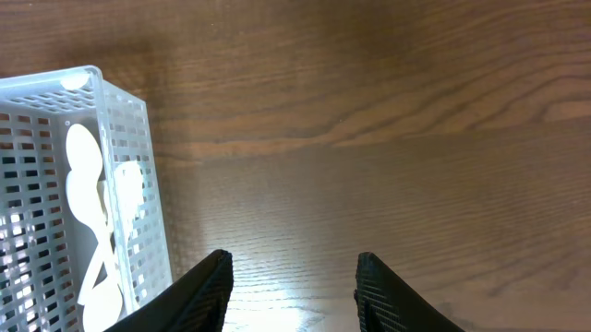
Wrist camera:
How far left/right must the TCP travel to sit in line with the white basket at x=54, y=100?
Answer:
Left: 227 mm.
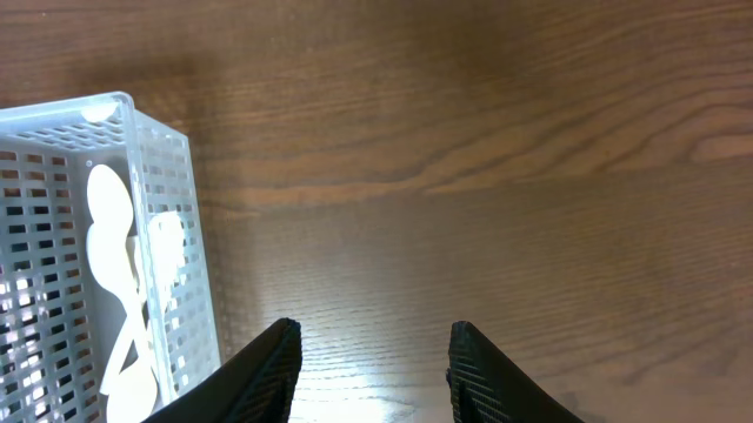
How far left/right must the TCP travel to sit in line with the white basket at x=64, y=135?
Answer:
Left: 232 mm.
